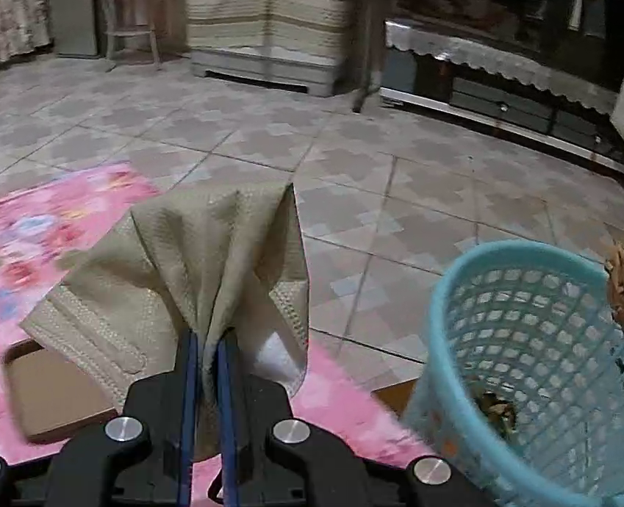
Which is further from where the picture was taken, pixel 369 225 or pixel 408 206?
pixel 408 206

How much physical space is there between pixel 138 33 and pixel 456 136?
175.6cm

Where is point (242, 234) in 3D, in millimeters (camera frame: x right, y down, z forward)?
(-18, -5, 120)

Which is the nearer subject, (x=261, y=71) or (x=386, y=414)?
(x=386, y=414)

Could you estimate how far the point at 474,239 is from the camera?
1.285 metres

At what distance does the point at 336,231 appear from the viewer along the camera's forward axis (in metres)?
1.221

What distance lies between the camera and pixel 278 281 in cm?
13.0

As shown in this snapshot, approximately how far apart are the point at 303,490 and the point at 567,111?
7.355 ft

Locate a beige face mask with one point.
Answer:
(199, 264)

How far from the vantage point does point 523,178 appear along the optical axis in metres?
1.678

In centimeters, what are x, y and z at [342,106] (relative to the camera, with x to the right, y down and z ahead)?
(15.2, -64.8, 196.8)

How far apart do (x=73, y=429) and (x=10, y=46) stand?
9.447 ft

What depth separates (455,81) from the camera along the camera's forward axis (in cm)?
189.3

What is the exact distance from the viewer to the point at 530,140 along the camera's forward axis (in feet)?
6.347

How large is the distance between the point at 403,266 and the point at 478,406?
2.311 feet

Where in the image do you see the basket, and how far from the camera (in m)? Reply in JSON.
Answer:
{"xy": [552, 374], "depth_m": 0.423}

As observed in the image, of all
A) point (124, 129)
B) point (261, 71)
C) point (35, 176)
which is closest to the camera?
point (35, 176)

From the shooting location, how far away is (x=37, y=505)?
5.4 cm

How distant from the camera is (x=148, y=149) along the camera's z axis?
1.459 metres
